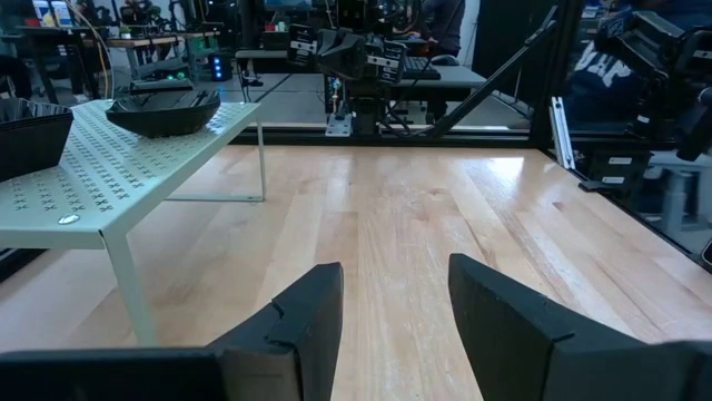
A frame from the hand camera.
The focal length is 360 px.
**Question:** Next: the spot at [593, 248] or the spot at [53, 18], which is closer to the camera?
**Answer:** That's the spot at [593, 248].

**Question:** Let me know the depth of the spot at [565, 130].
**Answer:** Looks like 67.1 cm.

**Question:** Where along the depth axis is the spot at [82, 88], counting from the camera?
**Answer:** About 356.1 cm from the camera.

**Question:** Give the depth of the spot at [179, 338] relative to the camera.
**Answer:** I'd estimate 28.9 cm.

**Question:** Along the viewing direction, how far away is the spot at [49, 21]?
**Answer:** It's about 327.6 cm away.

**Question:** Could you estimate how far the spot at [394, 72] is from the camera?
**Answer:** That's 52.4 cm.

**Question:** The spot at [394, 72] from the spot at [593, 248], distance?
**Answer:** Looks like 34.6 cm.

